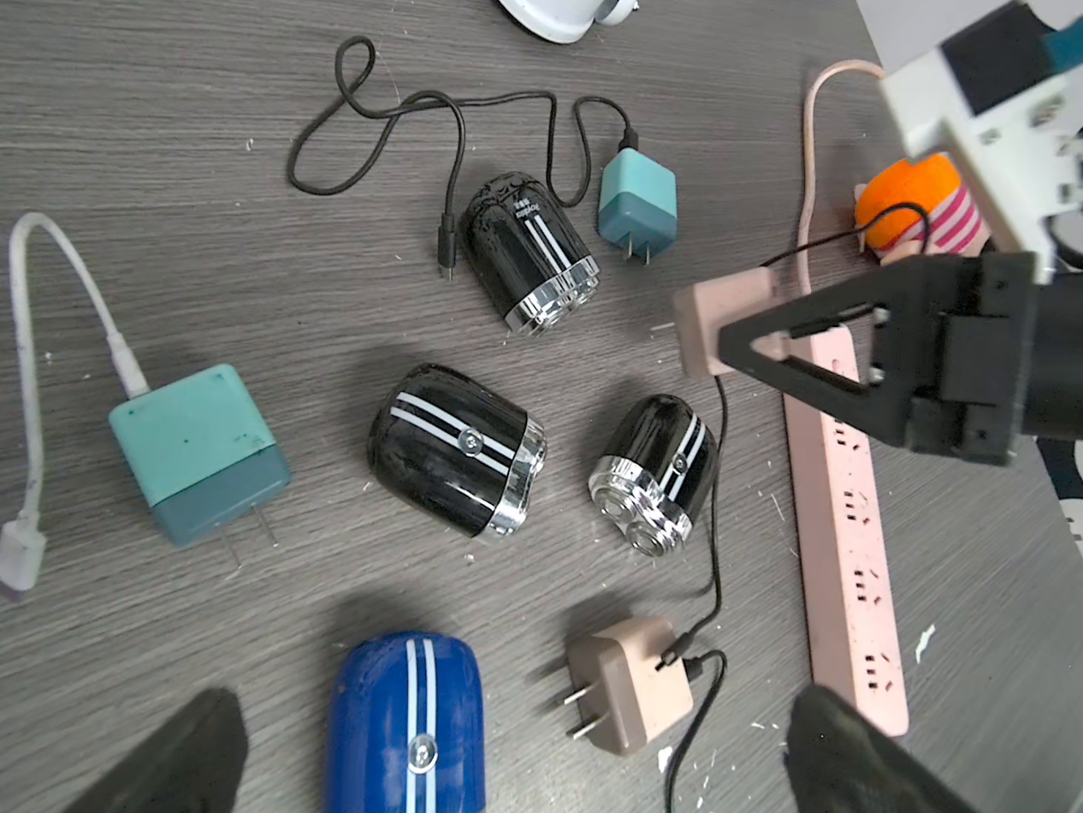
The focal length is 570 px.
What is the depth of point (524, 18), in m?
0.336
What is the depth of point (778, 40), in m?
0.503
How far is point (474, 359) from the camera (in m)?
0.276
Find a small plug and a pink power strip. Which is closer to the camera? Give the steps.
Small plug: at (19, 560), depth ≈ 16.5 cm
Pink power strip: at (834, 485), depth ≈ 33.8 cm
Compare the depths: 16.5 < 33.8
Closer: small plug
